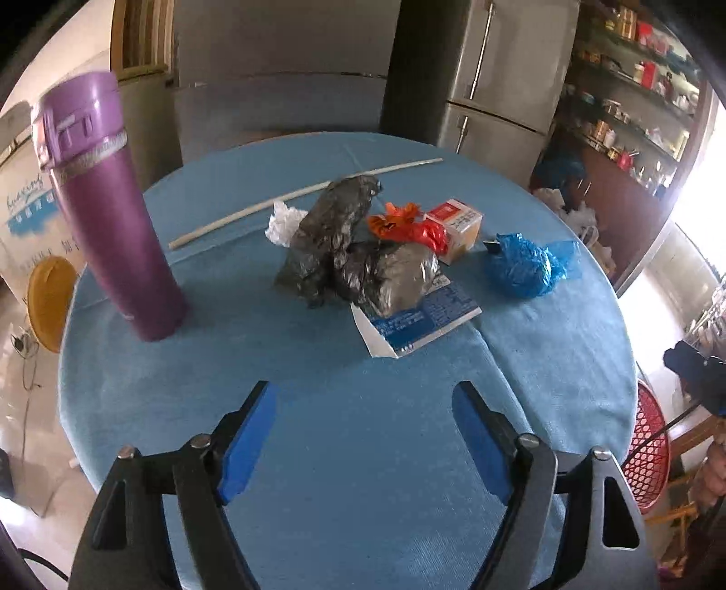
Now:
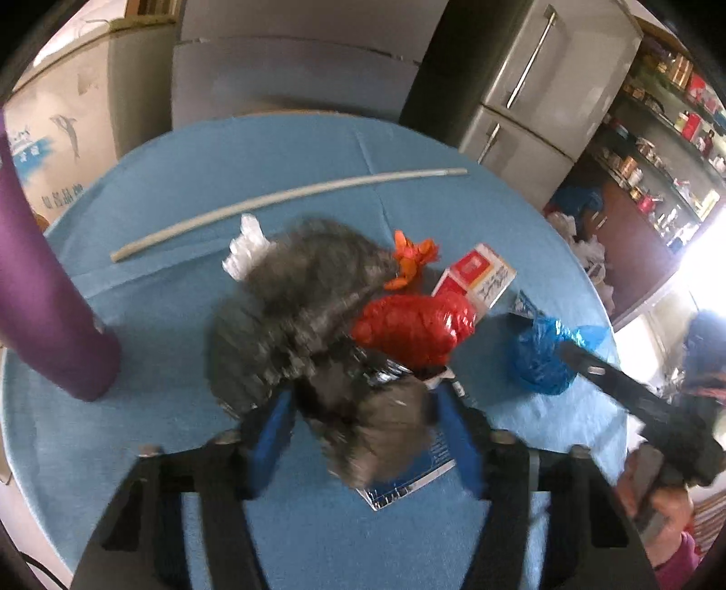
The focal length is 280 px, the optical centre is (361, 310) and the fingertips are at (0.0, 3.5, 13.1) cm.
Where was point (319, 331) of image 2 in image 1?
[347, 233]
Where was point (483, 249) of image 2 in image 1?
[453, 201]
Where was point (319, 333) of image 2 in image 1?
[348, 234]
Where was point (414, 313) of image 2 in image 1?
[401, 236]
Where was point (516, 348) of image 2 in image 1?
[494, 263]
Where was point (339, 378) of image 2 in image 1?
[364, 254]
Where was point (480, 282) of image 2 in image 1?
[451, 219]
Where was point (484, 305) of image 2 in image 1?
[457, 231]
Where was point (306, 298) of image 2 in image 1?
[336, 224]
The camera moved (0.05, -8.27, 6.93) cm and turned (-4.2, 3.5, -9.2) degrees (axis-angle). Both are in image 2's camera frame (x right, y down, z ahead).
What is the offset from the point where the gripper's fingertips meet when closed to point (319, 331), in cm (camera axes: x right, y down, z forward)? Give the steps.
In image 1: (347, 233)
Lens distortion: small
Without the rotation = (347, 233) rotated by (4.2, -3.5, 9.2) degrees = (344, 207)
Parallax in y = 207 - 331 = -124 px
Pixels from centre = 207 - 310 = -103 px
Depth = (focal length · move down - pixels from centre · move ahead) / parallax = (280 · (-8.27) - (-103) · 6.93) / (-124) = (-2315.6 - (-713.79)) / (-124) = -1601.81 / (-124) = 12.9 cm
Right of the camera = (x - centre x) · depth / focal length = (319 - 361) · 12.9 / 280 = -1.9 cm
Down from the camera = (y - centre y) · depth / focal length = (331 - 310) · 12.9 / 280 = 1.0 cm
From the fingertips = (right, down, depth) - fingertips = (-1.9, 1.0, 12.9) - (0.0, 3.5, 13.1) = (-1.9, -2.5, -0.2) cm
Would closing now pinch that exact spot? no
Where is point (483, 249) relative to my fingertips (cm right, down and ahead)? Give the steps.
In image 1: (453, 201)
Lens distortion: too large to triangulate
Depth ≈ 24.8 cm
Right of the camera ≈ 11.8 cm
Down from the camera ≈ -5.9 cm
From the fingertips = (right, down, depth) - fingertips = (11.8, -5.9, 24.8) - (0.0, 3.5, 13.1) = (11.8, -9.4, 11.7) cm
Would closing now pinch that exact spot? no
